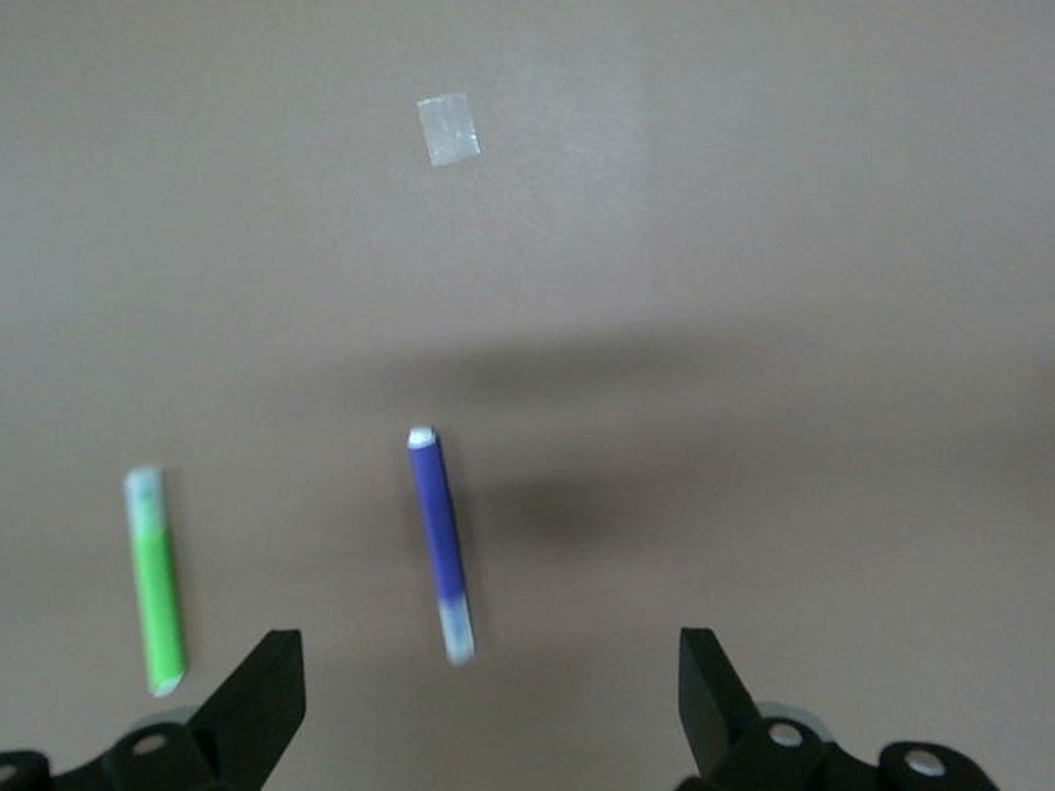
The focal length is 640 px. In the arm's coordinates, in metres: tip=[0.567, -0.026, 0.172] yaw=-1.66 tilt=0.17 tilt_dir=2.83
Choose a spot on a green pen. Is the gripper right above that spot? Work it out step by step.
Green pen: at (157, 577)
Where the gripper would land: (525, 434)
Gap right in the picture ≈ -0.208 m
Gap up in the picture ≈ -0.080 m
Picture right, in the arm's axes = (cos(yaw), sin(yaw)) = (cos(-1.66), sin(-1.66)) = (-0.089, -0.996)
Picture up, in the arm's axes = (-sin(yaw), cos(yaw)) = (0.996, -0.089)
Move = gap right × picture right + gap up × picture up = -0.208 × (-0.089, -0.996) + (-0.080) × (0.996, -0.089) = (-0.061, 0.214) m
Target = tip + move = (0.567, -0.026) + (-0.061, 0.214) = (0.506, 0.188) m
Distance to move = √((-0.061)² + 0.214²) = 0.223 m
Lined up (within 0.02 m)? 0.223 ≥ 0.02, so no
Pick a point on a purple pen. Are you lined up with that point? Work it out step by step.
Purple pen: at (439, 544)
Where the gripper would land: (525, 434)
Gap right in the picture ≈ -0.048 m
Gap up in the picture ≈ -0.060 m
Picture right, in the arm's axes = (cos(yaw), sin(yaw)) = (cos(-1.66), sin(-1.66)) = (-0.089, -0.996)
Picture up, in the arm's axes = (-sin(yaw), cos(yaw)) = (0.996, -0.089)
Move = gap right × picture right + gap up × picture up = -0.048 × (-0.089, -0.996) + (-0.060) × (0.996, -0.089) = (-0.055, 0.053) m
Target = tip + move = (0.567, -0.026) + (-0.055, 0.053) = (0.512, 0.027) m
Distance to move = √((-0.055)² + 0.053²) = 0.076 m
Lined up (within 0.02 m)? 0.076 ≥ 0.02, so no
